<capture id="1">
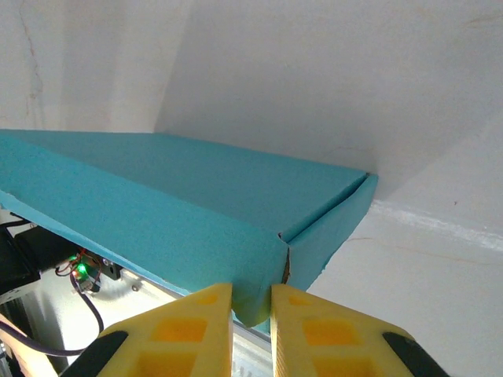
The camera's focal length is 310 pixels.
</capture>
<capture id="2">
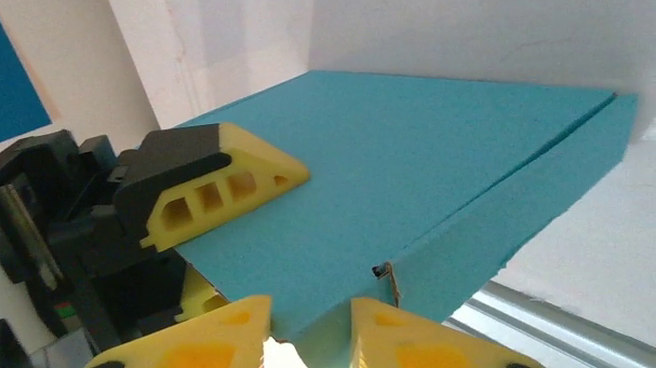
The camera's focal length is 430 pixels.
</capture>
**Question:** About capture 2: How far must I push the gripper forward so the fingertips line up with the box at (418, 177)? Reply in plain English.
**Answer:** Roughly 52 millimetres ahead of the tips.

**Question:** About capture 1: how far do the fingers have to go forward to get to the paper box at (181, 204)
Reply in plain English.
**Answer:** 25 millimetres from the fingertips.

